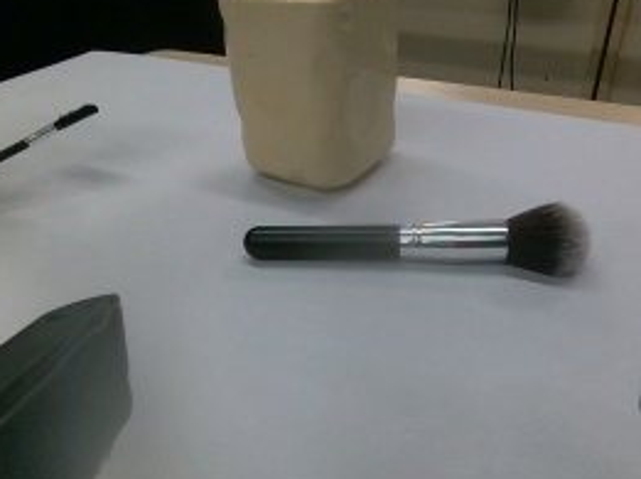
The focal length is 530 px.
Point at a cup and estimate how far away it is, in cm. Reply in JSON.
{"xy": [308, 30], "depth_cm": 26.3}
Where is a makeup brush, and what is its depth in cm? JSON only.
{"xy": [541, 239], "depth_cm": 24.1}
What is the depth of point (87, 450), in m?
0.075
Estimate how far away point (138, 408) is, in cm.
20.1
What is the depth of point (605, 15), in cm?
127.3
